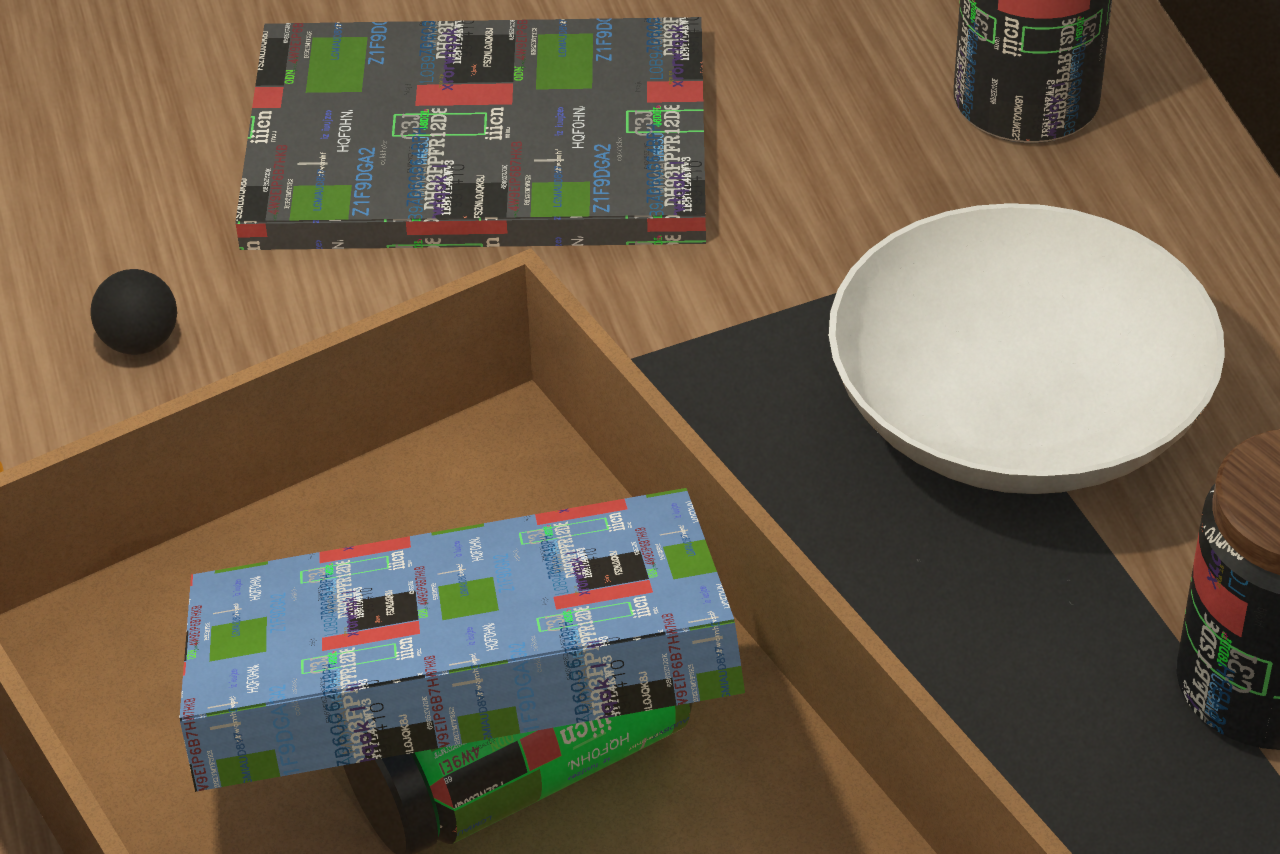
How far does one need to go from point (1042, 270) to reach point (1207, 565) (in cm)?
25.5

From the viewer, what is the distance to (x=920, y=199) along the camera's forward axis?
4.774ft

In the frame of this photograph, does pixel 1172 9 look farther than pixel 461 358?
Yes

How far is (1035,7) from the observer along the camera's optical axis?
1.418m

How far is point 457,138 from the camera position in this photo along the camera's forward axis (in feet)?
4.812

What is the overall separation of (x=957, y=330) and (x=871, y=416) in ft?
0.371

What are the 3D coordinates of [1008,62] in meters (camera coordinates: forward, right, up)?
(1.445, 0.180, 0.178)

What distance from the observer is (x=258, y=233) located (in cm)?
143.1

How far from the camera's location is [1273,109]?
1.914 m

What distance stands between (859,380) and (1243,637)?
9.39 inches

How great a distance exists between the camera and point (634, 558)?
1140 millimetres

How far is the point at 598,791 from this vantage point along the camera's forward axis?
120.0 cm

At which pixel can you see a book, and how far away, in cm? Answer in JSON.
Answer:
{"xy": [476, 135], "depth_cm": 146.8}

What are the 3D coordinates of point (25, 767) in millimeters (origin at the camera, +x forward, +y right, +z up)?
(1187, -246, -136)

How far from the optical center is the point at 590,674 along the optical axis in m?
1.073

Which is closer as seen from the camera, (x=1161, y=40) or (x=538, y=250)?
(x=538, y=250)

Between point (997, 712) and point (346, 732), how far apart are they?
0.983 ft
